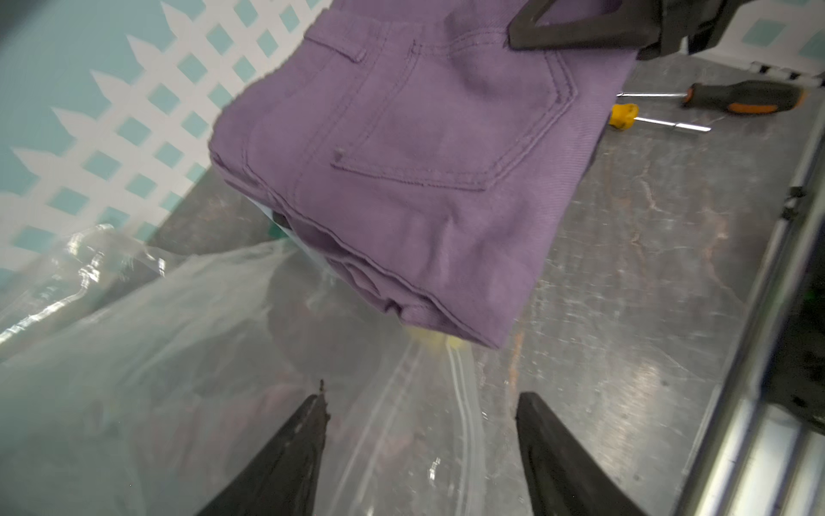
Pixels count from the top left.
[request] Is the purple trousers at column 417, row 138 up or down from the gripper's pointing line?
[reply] Up
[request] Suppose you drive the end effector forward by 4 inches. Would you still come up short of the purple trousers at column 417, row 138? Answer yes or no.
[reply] Yes
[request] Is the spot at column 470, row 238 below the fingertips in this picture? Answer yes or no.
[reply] No
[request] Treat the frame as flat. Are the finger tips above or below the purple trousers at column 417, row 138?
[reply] Below
